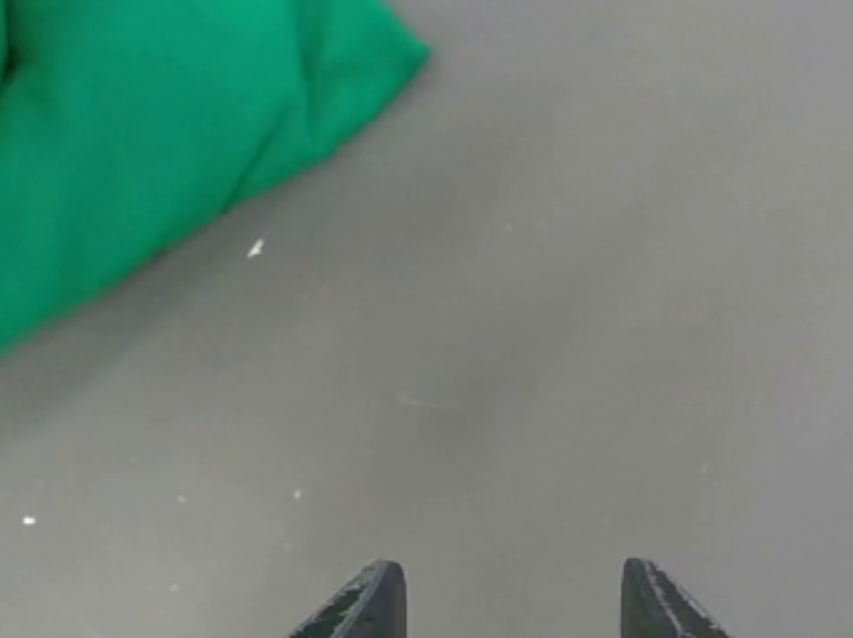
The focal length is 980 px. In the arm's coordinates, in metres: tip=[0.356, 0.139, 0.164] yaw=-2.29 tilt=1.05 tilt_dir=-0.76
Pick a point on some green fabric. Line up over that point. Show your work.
Green fabric: at (28, 58)
Where the gripper would land: (479, 604)
Offset right in the image ~ -0.126 m
Offset up in the image ~ 0.144 m
Image right, in the arm's axes = (cos(yaw), sin(yaw)) = (cos(-2.29), sin(-2.29)) = (-0.659, -0.752)
Image up, in the arm's axes = (-sin(yaw), cos(yaw)) = (0.752, -0.659)
Move = offset right * image right + offset up * image up = -0.126 * (-0.659, -0.752) + 0.144 * (0.752, -0.659) = (0.191, 0.000) m
Target = tip + move = (0.356, 0.139) + (0.191, 0.000) = (0.547, 0.139) m
Distance to move = sqrt(0.191**2 + 0.000**2) = 0.191 m
Already lined up (within 0.02 m)? 0.191 >= 0.02, so no
